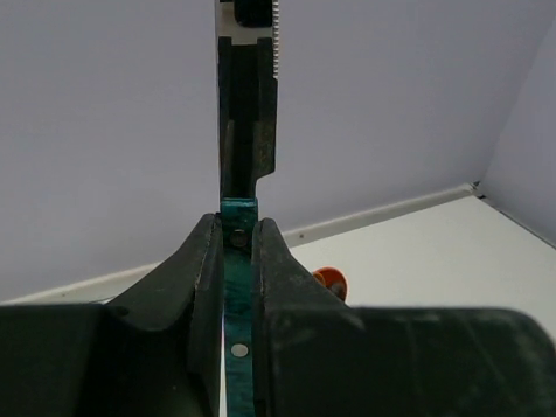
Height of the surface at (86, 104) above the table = 0.224m.
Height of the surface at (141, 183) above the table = 0.120m.
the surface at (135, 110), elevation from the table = 0.212m.
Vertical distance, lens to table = 0.407m.
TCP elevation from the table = 0.316m.
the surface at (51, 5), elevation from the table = 0.316m.
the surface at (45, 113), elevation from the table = 0.218m.
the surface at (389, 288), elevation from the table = 0.000m.
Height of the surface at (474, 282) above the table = 0.000m.
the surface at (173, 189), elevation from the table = 0.103m.
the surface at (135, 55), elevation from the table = 0.270m.
